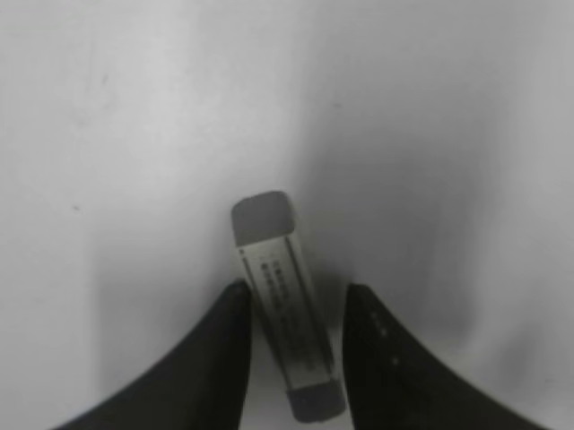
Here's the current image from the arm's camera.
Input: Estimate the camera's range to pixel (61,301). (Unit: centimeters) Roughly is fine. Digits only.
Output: 13
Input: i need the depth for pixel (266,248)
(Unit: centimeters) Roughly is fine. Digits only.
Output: 10
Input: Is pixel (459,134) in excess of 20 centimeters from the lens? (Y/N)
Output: N.
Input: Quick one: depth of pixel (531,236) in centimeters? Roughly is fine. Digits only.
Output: 12
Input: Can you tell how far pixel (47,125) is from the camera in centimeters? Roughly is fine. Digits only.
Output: 11
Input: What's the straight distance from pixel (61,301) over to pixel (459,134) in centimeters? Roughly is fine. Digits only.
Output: 12
